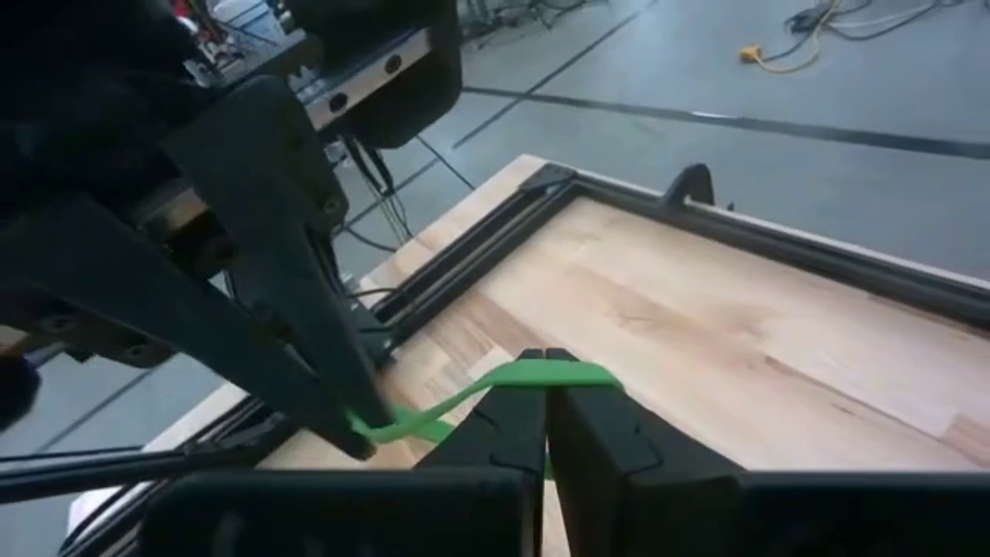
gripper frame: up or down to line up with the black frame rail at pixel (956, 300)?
It's down.
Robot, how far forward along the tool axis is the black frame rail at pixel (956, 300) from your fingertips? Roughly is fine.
24 cm from the fingertips.
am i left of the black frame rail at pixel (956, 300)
Yes.
